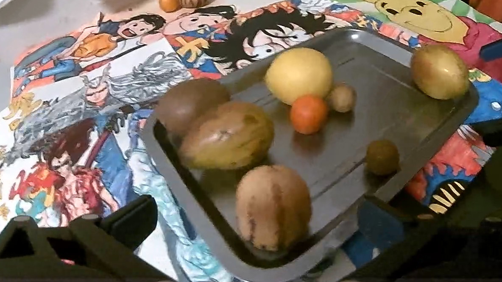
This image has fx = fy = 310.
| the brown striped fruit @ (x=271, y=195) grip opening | 1.8 inches |
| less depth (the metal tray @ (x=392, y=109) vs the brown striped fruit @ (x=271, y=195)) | the brown striped fruit |
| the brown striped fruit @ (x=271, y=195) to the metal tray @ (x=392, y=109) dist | 7.0 inches |
